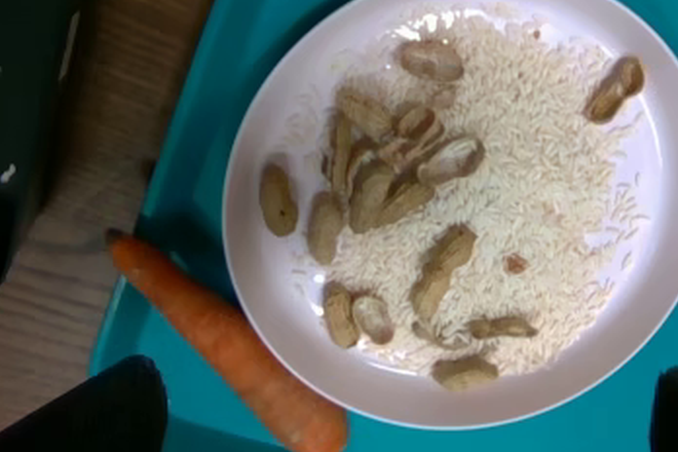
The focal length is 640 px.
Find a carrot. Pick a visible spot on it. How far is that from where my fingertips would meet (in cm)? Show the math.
Where the fingertips would meet: at (404, 391), depth ≈ 9.5 cm
Carrot: at (306, 421), depth ≈ 24.6 cm
Forward = object depth − fingertip depth = 24.6 − 9.5 = 15.1 cm
Right of the fingertips ≈ -4.0 cm
Down from the fingertips ≈ 6.5 cm
Distance = √(forward² + right² + down²) = √(15.1² + (-4.0)² + 6.5²) = 16.9 cm
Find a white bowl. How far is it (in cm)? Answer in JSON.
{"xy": [398, 398], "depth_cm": 26.3}
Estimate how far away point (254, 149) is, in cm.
22.5
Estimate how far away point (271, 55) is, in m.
0.227
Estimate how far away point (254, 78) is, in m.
0.228
